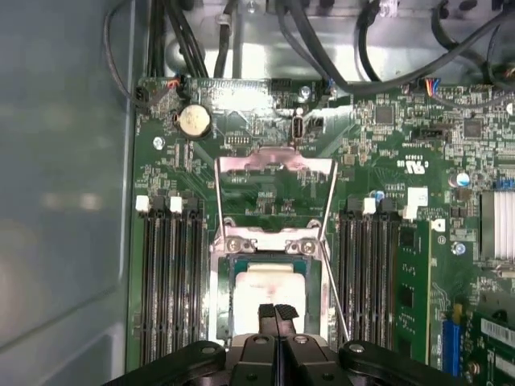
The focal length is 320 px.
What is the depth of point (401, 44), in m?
0.222
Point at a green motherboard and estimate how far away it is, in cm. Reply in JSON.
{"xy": [410, 182], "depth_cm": 20.5}
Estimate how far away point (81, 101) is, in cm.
15.1
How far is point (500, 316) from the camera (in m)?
0.165
